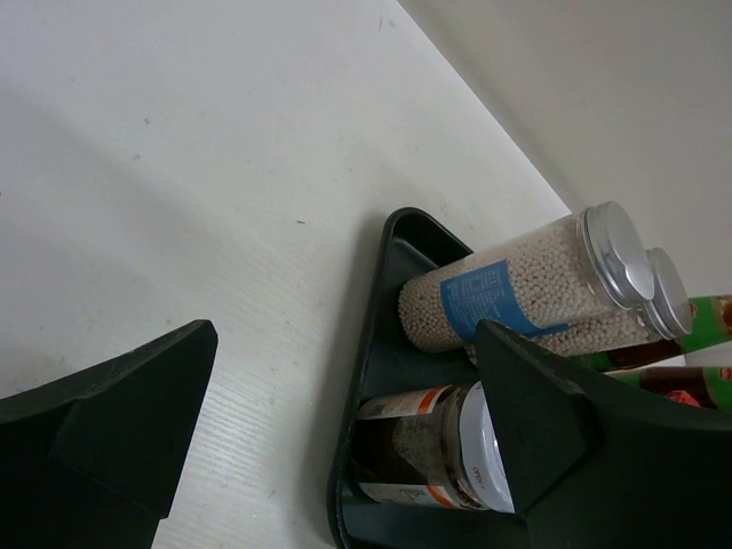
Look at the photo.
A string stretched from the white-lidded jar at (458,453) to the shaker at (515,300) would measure 4 inches.
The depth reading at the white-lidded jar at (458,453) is 8 inches.
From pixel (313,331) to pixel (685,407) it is 8 inches.
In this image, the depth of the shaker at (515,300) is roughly 10 inches.
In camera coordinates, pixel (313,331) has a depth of 11 inches.
